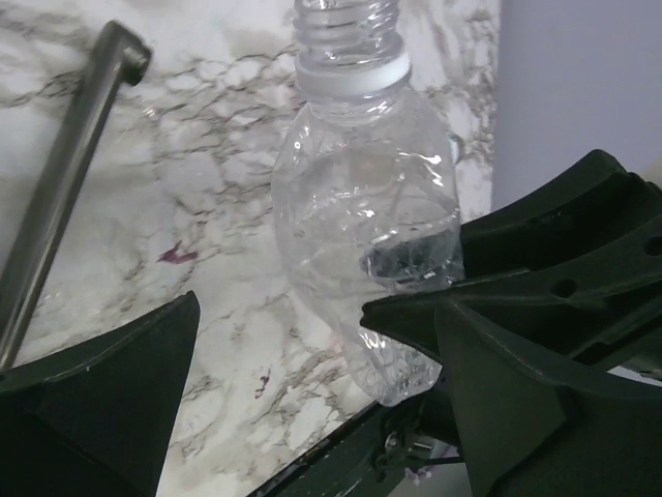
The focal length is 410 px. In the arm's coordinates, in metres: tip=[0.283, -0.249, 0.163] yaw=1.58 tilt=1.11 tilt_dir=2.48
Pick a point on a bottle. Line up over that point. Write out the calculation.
Bottle: pixel (366, 209)
Going straight down, the gripper lands at: (130, 270)
Error right in the picture: about 0.037 m
Error up in the picture: about 0.035 m
Picture right, in the arm's axes = (cos(yaw), sin(yaw)) = (cos(1.58), sin(1.58)) = (-0.009, 1.000)
Picture up, in the arm's axes = (-sin(yaw), cos(yaw)) = (-1.000, -0.009)
Move = error right * picture right + error up * picture up = 0.037 * (-0.009, 1.000) + 0.035 * (-1.000, -0.009) = (-0.035, 0.037) m
Target = tip + move = (0.283, -0.249) + (-0.035, 0.037) = (0.248, -0.212) m
Length of the move = sqrt((-0.035)^2 + 0.037^2) = 0.051 m
Already lined up (within 0.02 m)? 0.051 >= 0.02, so no
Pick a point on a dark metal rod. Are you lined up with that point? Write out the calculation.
Dark metal rod: pixel (120, 57)
Going straight down, the gripper lands at: (130, 270)
Error right in the picture: about -0.014 m
Error up in the picture: about 0.111 m
Picture right, in the arm's axes = (cos(yaw), sin(yaw)) = (cos(1.58), sin(1.58)) = (-0.009, 1.000)
Picture up, in the arm's axes = (-sin(yaw), cos(yaw)) = (-1.000, -0.009)
Move = error right * picture right + error up * picture up = -0.014 * (-0.009, 1.000) + 0.111 * (-1.000, -0.009) = (-0.111, -0.015) m
Target = tip + move = (0.283, -0.249) + (-0.111, -0.015) = (0.172, -0.264) m
Length of the move = sqrt((-0.111)^2 + (-0.015)^2) = 0.112 m
Lined up (within 0.02 m)? 0.112 >= 0.02, so no
